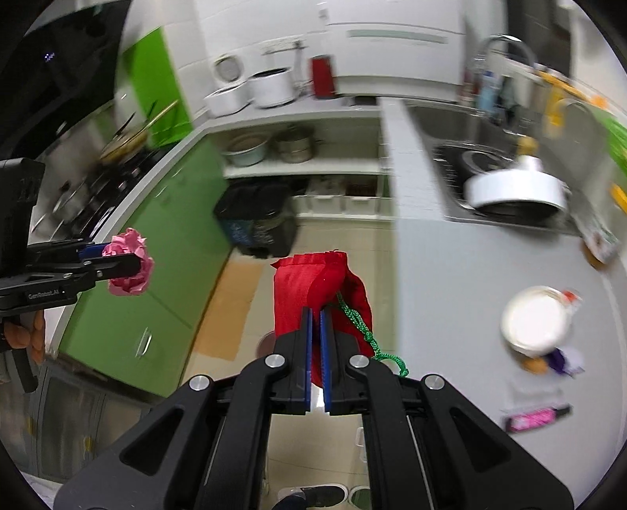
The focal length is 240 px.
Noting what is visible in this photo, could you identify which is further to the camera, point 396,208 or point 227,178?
point 227,178

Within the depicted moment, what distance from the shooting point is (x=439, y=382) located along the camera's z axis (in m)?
0.062

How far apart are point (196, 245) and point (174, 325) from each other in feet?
1.412

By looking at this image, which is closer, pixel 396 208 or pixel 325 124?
pixel 396 208

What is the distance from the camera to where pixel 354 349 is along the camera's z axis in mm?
88

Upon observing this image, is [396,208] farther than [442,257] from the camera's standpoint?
Yes

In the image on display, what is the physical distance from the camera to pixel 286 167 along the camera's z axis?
4.379 ft

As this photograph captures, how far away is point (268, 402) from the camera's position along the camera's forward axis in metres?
0.063

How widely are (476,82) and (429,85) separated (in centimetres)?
25.2

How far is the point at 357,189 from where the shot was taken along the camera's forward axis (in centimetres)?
146.3

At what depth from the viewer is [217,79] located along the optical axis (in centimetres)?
111.0

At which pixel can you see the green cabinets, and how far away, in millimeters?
(163, 251), 938 millimeters

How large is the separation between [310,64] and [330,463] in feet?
5.949

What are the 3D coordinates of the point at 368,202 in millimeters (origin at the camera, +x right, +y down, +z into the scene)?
(320, -306, 1369)

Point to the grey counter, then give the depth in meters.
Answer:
(451, 275), 0.308 meters

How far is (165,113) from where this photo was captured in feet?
3.129

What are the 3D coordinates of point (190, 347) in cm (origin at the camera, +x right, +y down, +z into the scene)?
(-67.2, 50.5, 113.7)

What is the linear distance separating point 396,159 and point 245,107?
1088 mm

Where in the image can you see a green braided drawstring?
[365,331]

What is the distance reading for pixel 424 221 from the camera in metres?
0.380
